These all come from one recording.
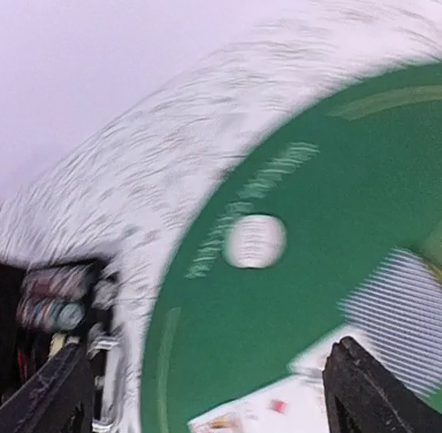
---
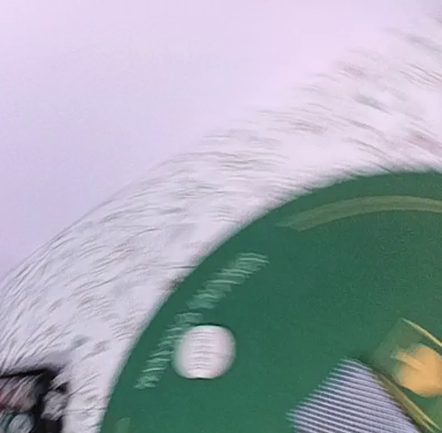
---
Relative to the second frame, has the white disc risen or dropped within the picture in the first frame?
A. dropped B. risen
B.
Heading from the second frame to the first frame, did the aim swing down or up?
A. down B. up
A.
